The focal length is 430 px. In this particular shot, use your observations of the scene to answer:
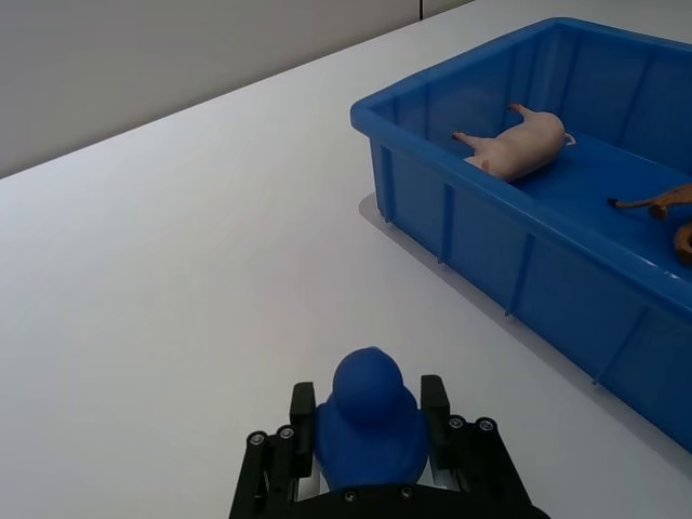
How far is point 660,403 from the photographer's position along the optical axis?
0.507 feet

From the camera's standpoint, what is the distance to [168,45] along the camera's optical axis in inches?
15.36

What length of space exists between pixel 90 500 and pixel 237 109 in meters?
0.326

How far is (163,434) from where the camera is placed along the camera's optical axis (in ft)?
0.603

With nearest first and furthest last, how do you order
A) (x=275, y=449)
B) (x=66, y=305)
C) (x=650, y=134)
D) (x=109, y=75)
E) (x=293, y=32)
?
(x=275, y=449) < (x=66, y=305) < (x=650, y=134) < (x=109, y=75) < (x=293, y=32)

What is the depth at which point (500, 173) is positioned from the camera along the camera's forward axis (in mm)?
242

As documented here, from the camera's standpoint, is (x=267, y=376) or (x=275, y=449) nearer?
(x=275, y=449)

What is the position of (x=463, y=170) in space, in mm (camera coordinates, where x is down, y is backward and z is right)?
(-34, -174, 47)

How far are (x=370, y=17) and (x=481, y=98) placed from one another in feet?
0.949

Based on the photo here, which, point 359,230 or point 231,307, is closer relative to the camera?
point 231,307

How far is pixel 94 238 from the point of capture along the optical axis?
283mm

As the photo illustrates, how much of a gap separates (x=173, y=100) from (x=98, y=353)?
28.6 cm

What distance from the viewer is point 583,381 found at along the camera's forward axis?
17.9cm

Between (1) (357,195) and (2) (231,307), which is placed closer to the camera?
(2) (231,307)

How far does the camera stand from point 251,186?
309 mm

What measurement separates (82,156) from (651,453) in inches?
16.73

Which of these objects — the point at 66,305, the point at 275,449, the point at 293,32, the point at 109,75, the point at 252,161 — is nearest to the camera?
the point at 275,449

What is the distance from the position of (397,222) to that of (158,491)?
0.179m

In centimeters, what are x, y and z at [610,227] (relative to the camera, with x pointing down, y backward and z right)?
(-1.4, -23.4, 14.5)

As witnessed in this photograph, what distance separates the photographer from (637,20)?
44.5 cm

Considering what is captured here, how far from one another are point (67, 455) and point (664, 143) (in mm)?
358

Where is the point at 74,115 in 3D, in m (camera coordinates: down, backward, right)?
(-0.123, -0.375, -0.243)

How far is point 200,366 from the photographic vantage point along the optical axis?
0.677 feet
